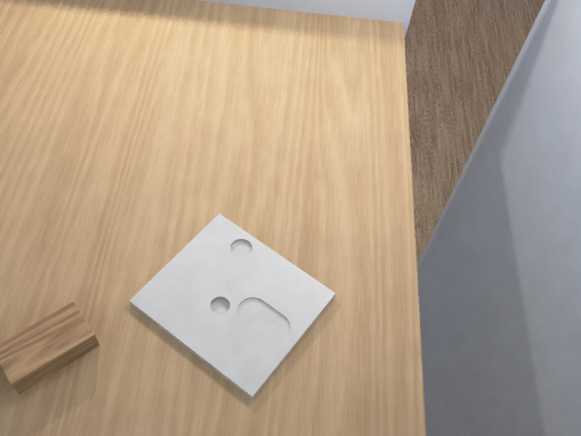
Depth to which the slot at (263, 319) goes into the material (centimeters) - 0.3 centimeters
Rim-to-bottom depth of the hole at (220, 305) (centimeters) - 0.8 centimeters
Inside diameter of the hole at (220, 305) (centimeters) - 2.6 centimeters
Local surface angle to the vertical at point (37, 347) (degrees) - 90 deg
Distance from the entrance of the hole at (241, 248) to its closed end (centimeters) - 0.5 centimeters
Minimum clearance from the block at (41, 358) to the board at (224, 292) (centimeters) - 6.0 centimeters
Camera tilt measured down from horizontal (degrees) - 55 deg
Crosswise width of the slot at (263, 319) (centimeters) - 4.3 centimeters
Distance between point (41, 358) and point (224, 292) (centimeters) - 24.0 centimeters
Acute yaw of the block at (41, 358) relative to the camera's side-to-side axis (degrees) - 38 deg
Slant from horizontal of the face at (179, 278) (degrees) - 0 deg
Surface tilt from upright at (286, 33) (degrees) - 90 deg
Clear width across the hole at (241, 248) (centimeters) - 3.1 centimeters
